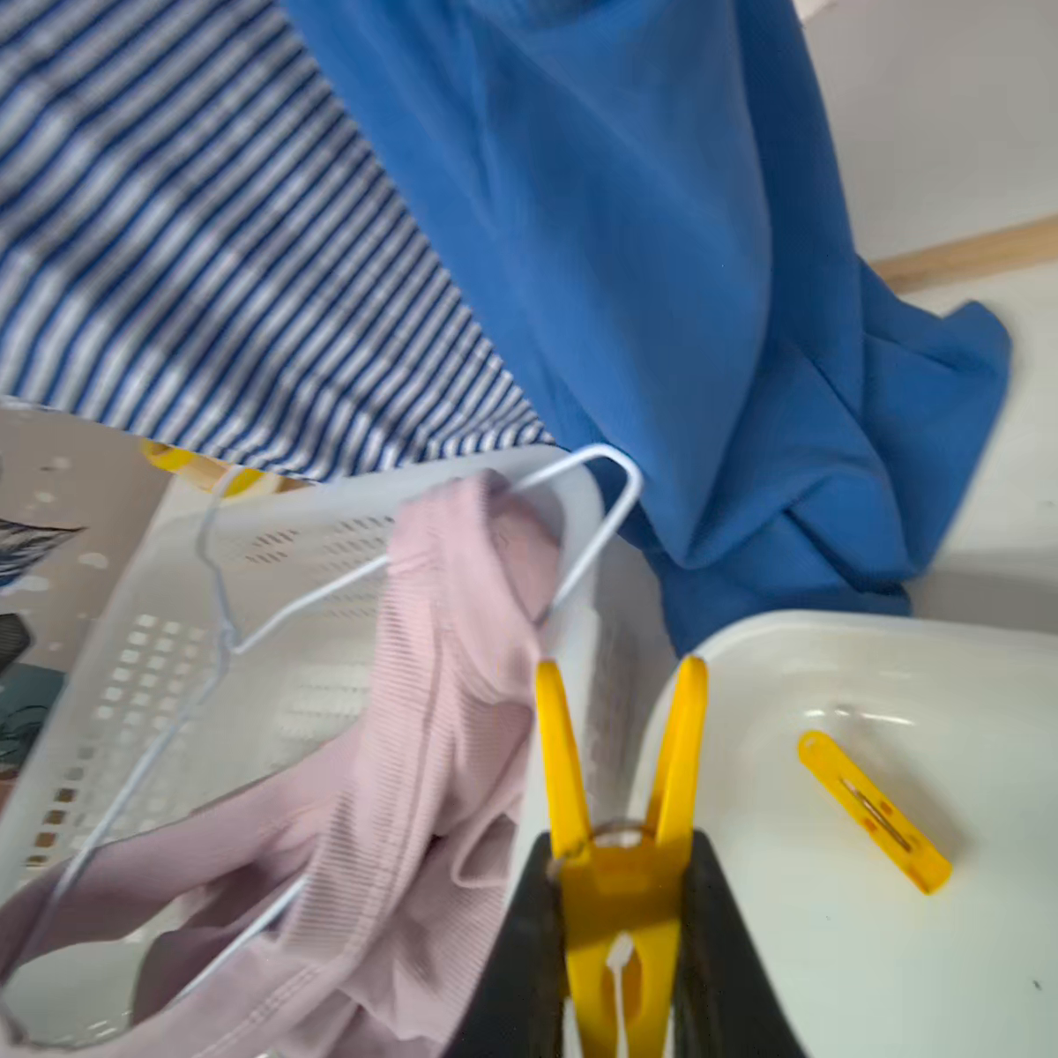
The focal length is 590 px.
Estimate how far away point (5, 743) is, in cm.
59.1
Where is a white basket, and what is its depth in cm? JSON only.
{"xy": [286, 541], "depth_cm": 32.2}
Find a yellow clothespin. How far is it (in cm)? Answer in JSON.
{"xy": [621, 883], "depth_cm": 7.8}
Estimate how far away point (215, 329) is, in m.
0.264
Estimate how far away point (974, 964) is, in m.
0.182
